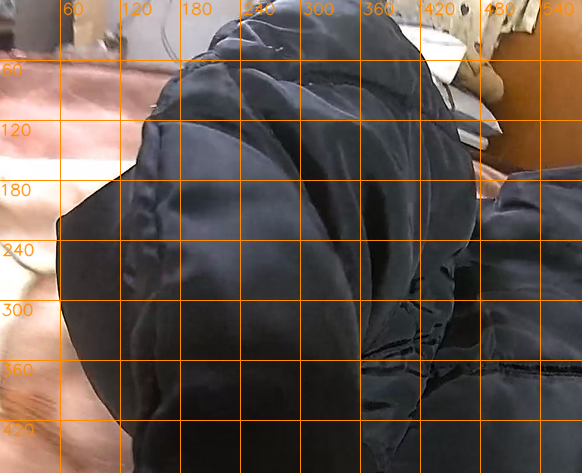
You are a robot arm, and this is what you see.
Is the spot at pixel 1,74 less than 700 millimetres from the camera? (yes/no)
yes
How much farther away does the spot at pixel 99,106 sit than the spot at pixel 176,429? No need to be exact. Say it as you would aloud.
three hundred sixty-four millimetres
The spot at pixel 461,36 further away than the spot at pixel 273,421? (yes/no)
yes
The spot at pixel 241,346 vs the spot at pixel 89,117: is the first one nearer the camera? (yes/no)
yes
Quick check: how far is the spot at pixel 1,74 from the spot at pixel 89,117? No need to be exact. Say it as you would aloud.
one hundred eighty-eight millimetres
